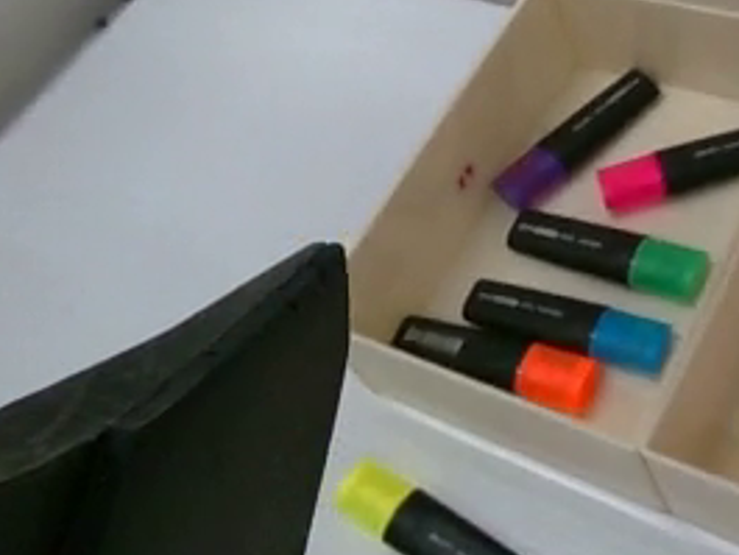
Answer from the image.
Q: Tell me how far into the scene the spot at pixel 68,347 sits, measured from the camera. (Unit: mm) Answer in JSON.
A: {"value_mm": 656}
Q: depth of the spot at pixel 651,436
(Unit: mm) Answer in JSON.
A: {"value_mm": 413}
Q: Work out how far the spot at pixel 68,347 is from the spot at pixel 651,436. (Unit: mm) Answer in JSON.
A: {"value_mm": 362}
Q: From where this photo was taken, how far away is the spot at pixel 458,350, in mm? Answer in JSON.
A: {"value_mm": 533}
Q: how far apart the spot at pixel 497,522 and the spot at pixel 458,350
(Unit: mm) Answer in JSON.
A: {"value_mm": 82}
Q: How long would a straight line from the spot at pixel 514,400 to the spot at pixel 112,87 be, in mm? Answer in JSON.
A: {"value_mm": 435}
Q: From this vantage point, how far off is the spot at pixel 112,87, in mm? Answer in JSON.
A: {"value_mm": 770}
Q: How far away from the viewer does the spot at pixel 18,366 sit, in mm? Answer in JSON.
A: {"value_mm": 663}
